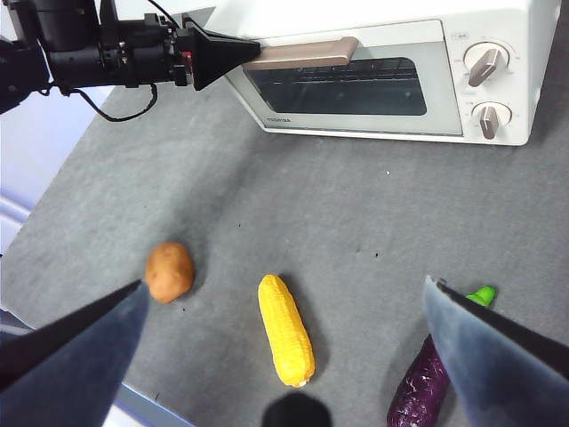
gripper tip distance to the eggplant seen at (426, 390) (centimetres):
28
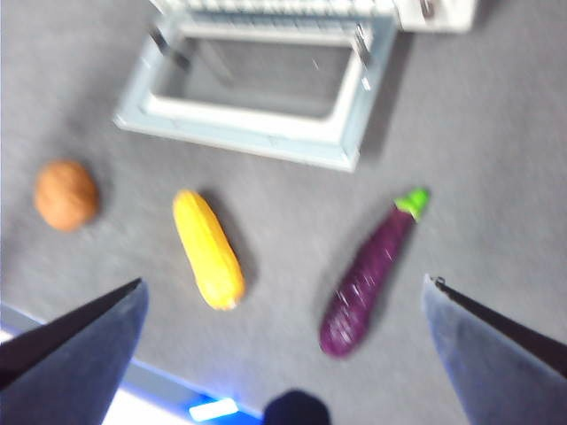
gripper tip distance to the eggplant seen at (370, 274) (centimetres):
23
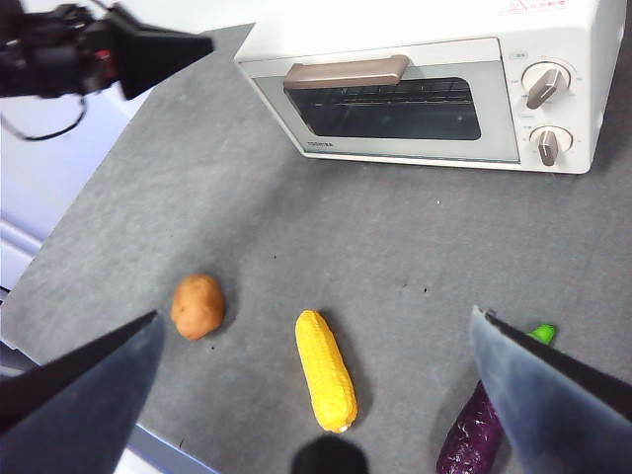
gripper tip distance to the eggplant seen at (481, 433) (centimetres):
30
